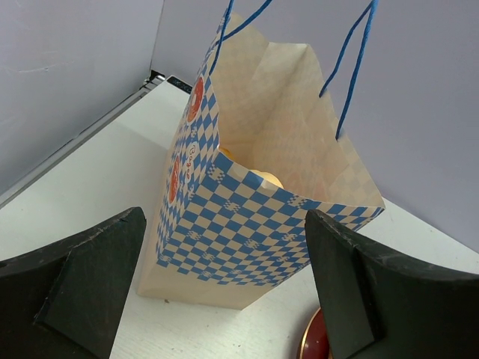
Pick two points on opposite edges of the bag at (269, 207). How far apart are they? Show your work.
Actual size ≈ 35.5 cm
Edges: (249, 303), (305, 44)
Apparent size = √((305 − 249)² + (303 − 44)²) = 265 px
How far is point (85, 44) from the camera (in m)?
0.442
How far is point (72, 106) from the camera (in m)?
0.486
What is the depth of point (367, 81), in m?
0.601
